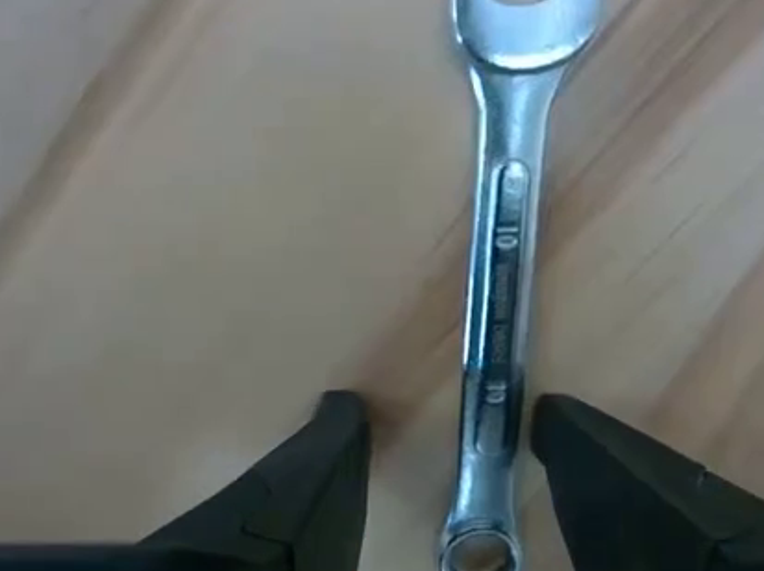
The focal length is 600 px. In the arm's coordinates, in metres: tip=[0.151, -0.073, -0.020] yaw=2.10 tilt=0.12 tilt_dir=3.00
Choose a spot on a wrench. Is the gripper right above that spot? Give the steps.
Wrench: at (491, 294)
Going straight down, the gripper lands at: (460, 420)
Offset right in the picture ~ 0.003 m
Offset up in the picture ~ 0.026 m
Picture right, in the arm's axes = (cos(yaw), sin(yaw)) = (cos(2.10), sin(2.10)) = (-0.505, 0.863)
Picture up, in the arm's axes = (-sin(yaw), cos(yaw)) = (-0.863, -0.505)
Move = offset right * picture right + offset up * picture up = 0.003 * (-0.505, 0.863) + 0.026 * (-0.863, -0.505) = (-0.024, -0.011) m
New position = tip + move = (0.151, -0.073) + (-0.024, -0.011) = (0.127, -0.084) m
Length of the move = sqrt((-0.024)**2 + (-0.011)**2) = 0.026 m
Lined up (within 0.02 m)? 0.026 >= 0.02, so no
